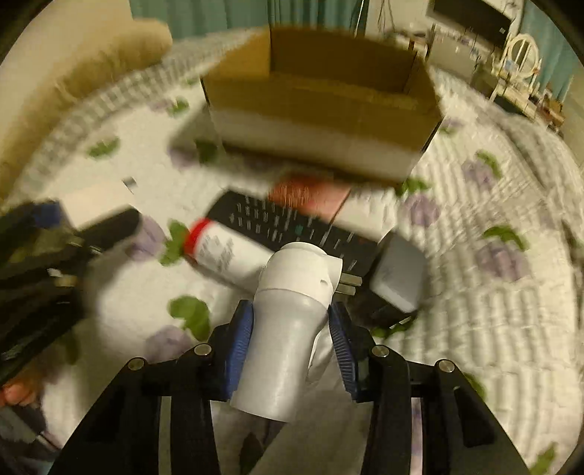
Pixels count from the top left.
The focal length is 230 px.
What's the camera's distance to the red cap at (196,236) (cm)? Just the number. 17.2
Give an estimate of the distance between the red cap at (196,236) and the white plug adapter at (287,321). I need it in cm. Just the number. 11.1
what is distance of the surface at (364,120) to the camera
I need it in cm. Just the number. 16.9
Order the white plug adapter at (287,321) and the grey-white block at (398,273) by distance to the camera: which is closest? white plug adapter
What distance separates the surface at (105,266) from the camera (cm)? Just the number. 13.6
